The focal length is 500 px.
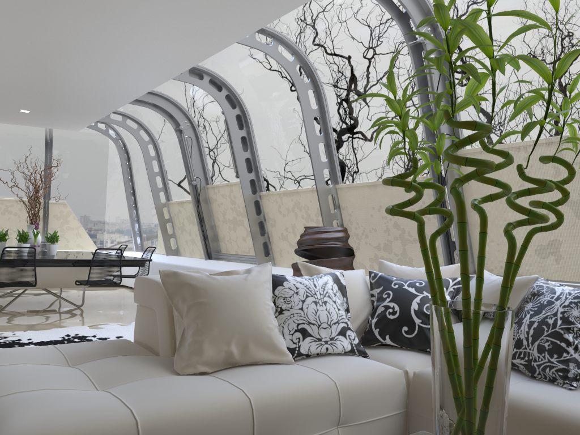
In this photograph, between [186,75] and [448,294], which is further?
[186,75]

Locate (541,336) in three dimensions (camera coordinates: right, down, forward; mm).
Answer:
(1178, 555, 2351)

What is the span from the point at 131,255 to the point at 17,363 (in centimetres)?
835

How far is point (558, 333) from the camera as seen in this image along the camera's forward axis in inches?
90.4

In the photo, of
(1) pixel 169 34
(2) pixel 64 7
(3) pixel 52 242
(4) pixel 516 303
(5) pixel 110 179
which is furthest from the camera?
(5) pixel 110 179

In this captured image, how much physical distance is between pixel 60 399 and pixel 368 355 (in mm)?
1544

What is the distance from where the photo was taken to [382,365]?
2.53 meters

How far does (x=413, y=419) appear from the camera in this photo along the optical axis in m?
2.48

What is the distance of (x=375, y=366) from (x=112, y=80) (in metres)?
4.85

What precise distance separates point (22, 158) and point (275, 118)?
6.11 metres

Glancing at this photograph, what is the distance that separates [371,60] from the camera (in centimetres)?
491

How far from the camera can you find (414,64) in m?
4.23

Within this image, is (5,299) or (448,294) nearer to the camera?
(448,294)

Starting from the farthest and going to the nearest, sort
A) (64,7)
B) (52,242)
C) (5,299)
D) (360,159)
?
(5,299)
(52,242)
(360,159)
(64,7)

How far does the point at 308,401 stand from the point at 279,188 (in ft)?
15.3

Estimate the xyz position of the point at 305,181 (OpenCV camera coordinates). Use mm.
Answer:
(185, -444, 6200)

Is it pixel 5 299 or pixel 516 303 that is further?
pixel 5 299

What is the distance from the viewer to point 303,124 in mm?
5975

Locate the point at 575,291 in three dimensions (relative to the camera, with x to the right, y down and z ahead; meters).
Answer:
(1.36, 0.36, 2.40)

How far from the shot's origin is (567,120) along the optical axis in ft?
12.1

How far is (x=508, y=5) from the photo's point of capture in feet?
12.4

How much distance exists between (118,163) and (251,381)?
9.21 meters

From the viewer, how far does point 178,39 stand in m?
4.62
